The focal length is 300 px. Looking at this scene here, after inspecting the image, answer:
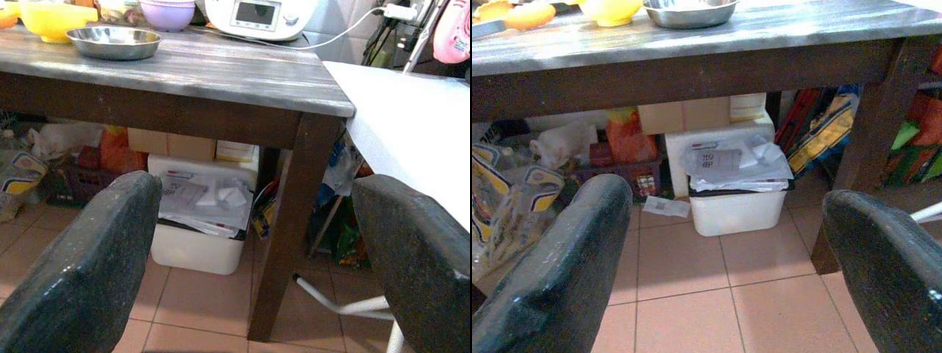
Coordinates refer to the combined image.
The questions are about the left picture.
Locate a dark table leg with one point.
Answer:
(282,220)

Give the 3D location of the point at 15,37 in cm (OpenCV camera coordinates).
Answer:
(-40.5, -24.8, 54.8)

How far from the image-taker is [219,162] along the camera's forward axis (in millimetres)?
1060

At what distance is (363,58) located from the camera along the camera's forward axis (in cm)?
96.7

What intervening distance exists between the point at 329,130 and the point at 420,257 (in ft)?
1.399

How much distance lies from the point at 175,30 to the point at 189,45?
6.65 inches

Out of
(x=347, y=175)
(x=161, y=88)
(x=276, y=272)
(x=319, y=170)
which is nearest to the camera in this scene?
(x=161, y=88)

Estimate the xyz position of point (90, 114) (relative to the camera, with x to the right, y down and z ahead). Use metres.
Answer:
(-0.241, -0.096, 0.497)

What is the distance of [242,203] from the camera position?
3.008ft

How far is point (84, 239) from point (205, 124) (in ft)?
1.430

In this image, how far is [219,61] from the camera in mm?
552

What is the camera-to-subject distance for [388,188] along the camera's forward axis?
0.084m

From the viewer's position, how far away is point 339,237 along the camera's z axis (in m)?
1.020

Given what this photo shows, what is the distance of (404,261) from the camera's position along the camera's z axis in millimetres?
73

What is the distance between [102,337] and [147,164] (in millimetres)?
1026

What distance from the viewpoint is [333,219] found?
1054mm

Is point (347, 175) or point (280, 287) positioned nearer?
point (280, 287)

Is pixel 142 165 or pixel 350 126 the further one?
pixel 142 165
